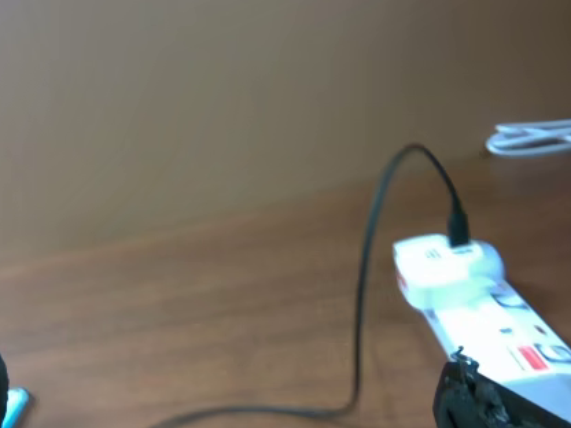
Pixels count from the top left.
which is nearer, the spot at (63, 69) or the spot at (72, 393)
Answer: The spot at (72, 393)
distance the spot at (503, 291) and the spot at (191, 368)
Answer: 25.1 cm
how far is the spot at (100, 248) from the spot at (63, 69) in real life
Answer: 25.3 cm
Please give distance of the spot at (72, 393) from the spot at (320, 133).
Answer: 43.2 cm
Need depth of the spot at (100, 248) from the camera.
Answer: 62.3 cm
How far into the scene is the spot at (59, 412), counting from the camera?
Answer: 34.5 cm
